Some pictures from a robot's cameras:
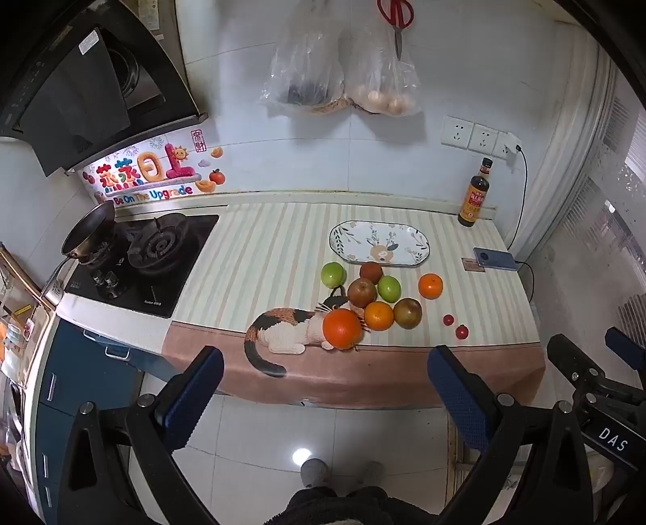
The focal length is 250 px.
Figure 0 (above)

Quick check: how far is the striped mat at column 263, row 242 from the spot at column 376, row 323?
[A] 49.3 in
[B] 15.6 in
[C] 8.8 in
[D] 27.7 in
B
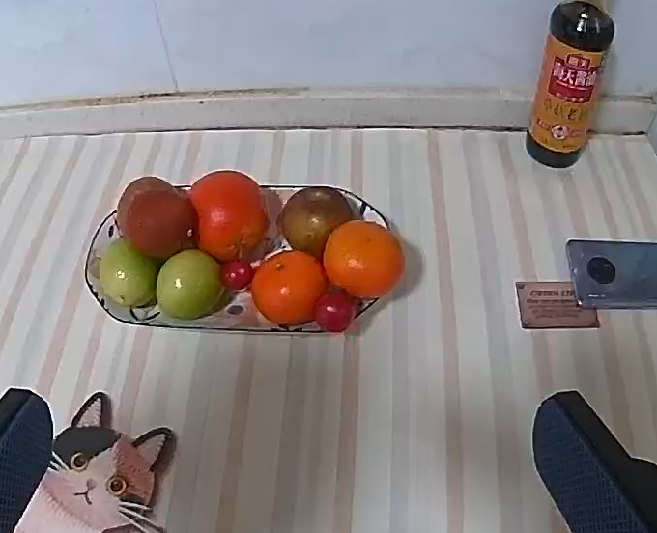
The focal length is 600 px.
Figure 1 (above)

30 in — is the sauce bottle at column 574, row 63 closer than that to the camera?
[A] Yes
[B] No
A
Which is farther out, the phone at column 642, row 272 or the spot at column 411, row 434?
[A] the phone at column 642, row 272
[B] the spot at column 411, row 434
A
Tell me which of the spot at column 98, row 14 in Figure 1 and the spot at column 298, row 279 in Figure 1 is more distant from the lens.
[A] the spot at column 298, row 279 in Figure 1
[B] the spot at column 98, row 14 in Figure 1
B
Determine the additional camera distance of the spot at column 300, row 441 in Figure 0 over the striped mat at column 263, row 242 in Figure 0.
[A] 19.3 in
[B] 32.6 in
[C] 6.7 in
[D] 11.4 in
D
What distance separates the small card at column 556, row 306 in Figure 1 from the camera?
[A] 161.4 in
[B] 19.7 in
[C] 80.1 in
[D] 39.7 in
B
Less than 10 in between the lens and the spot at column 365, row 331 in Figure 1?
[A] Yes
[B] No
B
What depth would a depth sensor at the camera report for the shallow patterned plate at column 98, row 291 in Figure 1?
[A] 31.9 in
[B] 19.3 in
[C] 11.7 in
B
